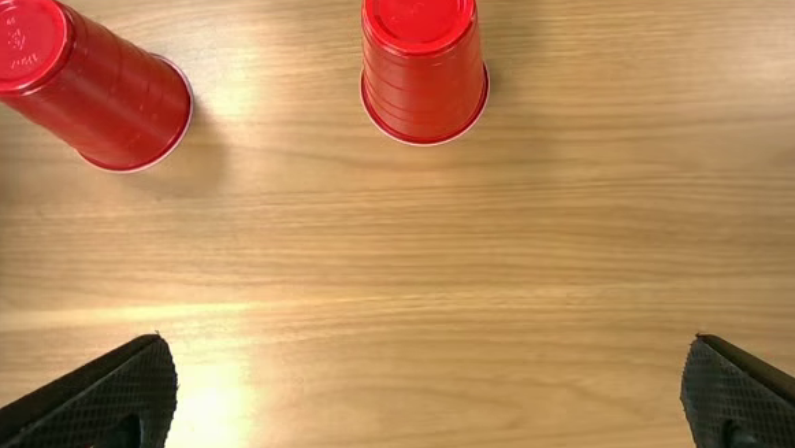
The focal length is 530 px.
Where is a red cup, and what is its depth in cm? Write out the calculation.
Location: (108, 96)
Endpoints: (54, 133), (110, 31)
Size in the image = √((110 − 54)² + (133 − 31)²) = 116 px
Physical size ≈ 7.3 cm
Distance = focal length × physical size ÷ size in the image = 530 × 7.3 ÷ 116 = 33.4 cm
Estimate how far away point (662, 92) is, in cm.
39.4
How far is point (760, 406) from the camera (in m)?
0.07
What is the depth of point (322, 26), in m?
0.41
